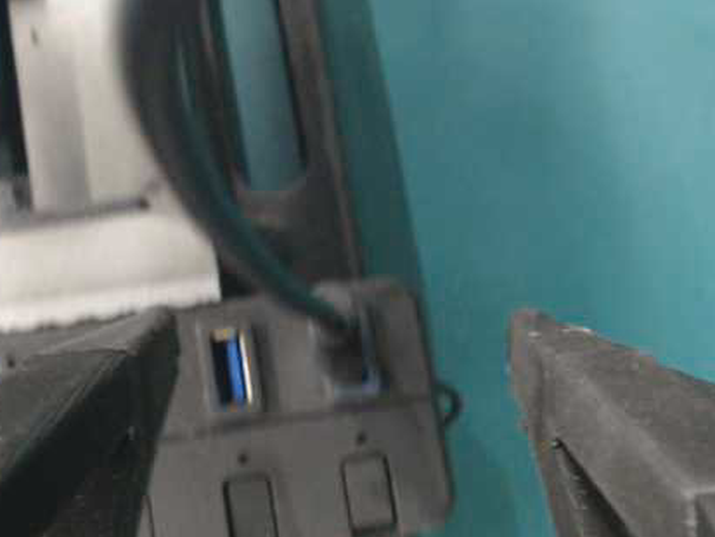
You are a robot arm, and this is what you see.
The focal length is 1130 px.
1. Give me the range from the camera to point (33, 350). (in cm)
19cm
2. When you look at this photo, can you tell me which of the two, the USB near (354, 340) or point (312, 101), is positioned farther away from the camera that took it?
point (312, 101)
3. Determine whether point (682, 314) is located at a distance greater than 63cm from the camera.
no
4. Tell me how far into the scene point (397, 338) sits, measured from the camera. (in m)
0.20m
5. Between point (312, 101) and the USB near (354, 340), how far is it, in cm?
8cm
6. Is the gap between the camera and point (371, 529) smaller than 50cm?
yes
